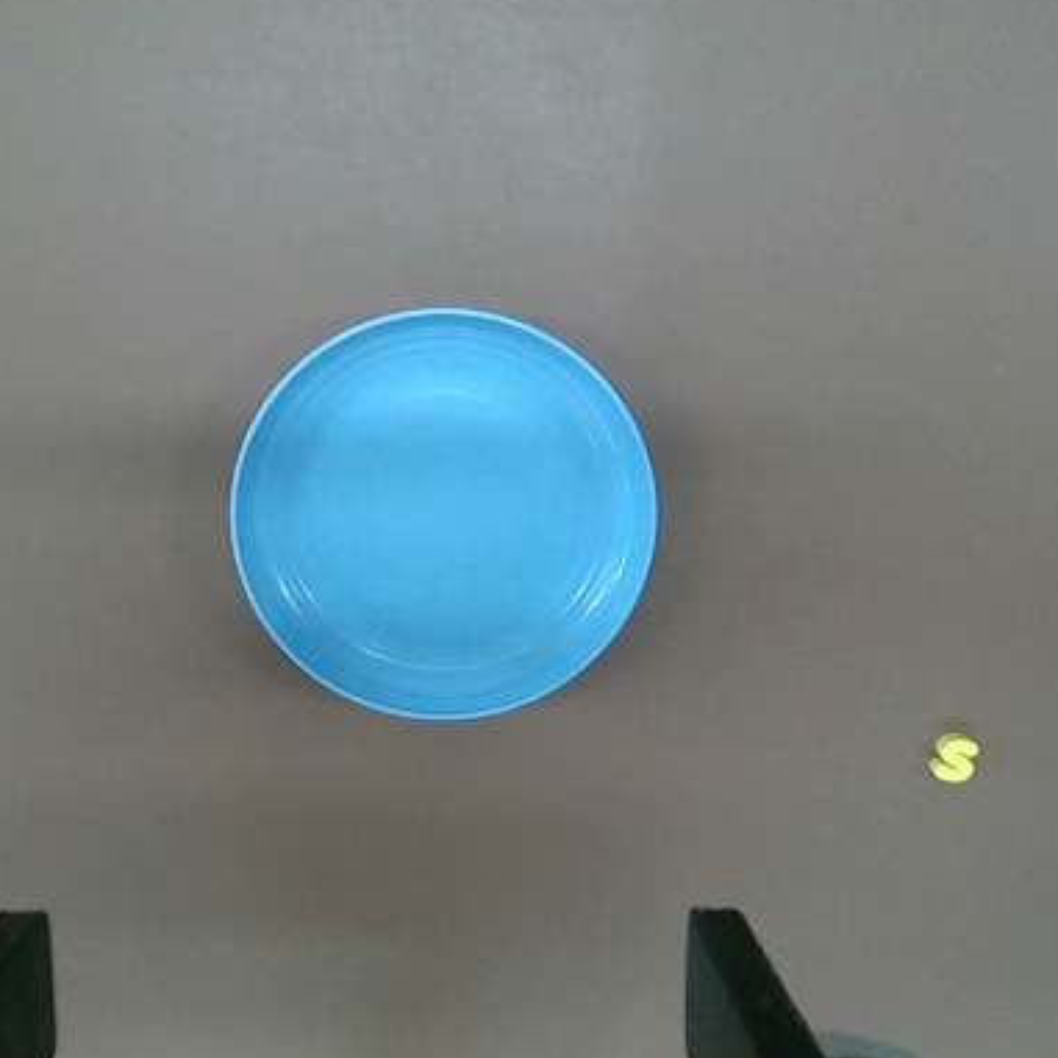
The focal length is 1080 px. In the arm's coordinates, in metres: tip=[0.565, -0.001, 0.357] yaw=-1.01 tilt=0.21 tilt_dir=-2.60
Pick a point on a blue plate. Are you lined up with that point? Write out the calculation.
Blue plate: at (442, 515)
Spot straight below the gripper: (421, 437)
Error right in the image ≈ 0.009 m
Error up in the image ≈ -0.038 m
Image right, in the arm's axes = (cos(yaw), sin(yaw)) = (cos(-1.01), sin(-1.01)) = (0.532, -0.847)
Image up, in the arm's axes = (-sin(yaw), cos(yaw)) = (0.847, 0.532)
Move = error right × image right + error up × image up = 0.009 × (0.532, -0.847) + (-0.038) × (0.847, 0.532) = (-0.027, -0.028) m
New position = tip + move = (0.565, -0.001) + (-0.027, -0.028) = (0.538, -0.029) m
Distance to move = √((-0.027)² + (-0.028)²) = 0.039 m
Lined up (within 0.02 m)? 0.039 ≥ 0.02, so no
